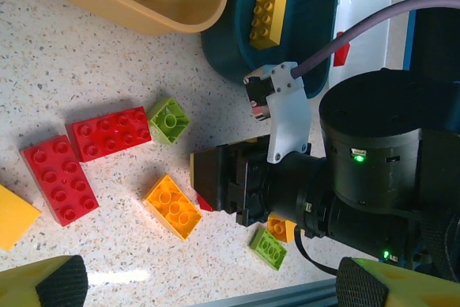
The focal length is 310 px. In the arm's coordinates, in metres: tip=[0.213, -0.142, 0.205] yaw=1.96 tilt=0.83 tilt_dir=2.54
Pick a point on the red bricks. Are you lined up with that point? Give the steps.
Red bricks: at (58, 177)
Going straight down, the gripper lands at: (51, 196)
Error right in the image ≈ 0.005 m
Error up in the image ≈ 0.013 m
Image right, in the arm's axes = (cos(yaw), sin(yaw)) = (cos(1.96), sin(1.96)) = (-0.379, 0.925)
Image up, in the arm's axes = (-sin(yaw), cos(yaw)) = (-0.925, -0.379)
Move = error right × image right + error up × image up = 0.005 × (-0.379, 0.925) + 0.013 × (-0.925, -0.379) = (-0.014, 0.000) m
Goal = tip + move = (0.213, -0.142) + (-0.014, 0.000) = (0.199, -0.142) m
Distance to move = √((-0.014)² + 0.000²) = 0.014 m
Lined up (within 0.02 m)? 0.014 < 0.02, so yes
